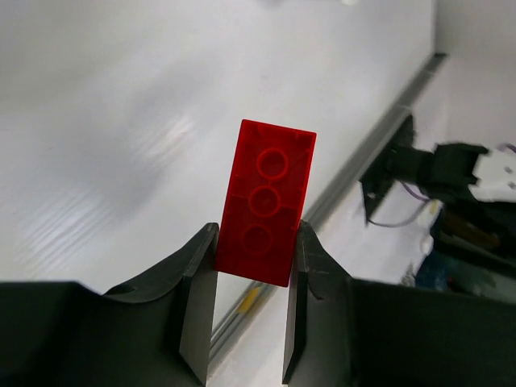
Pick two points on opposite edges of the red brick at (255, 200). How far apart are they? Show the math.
Real size ~ 3.2 cm
Edge pixels: (227, 195), (302, 210)
Size in pixels = sqrt((302 - 227)**2 + (210 - 195)**2) = 76 px
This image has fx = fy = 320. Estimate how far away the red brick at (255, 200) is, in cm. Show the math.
Distance from the camera = focal length * real size / size in pixels = 320 * 3.2 / 76 = 13.5 cm
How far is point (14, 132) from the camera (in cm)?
18.1
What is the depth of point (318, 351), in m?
0.030
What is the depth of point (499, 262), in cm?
364.6
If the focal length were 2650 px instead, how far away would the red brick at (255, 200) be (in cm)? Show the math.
Distance from the camera = focal length * real size / size in pixels = 2650 * 3.2 / 76 = 111.6 cm
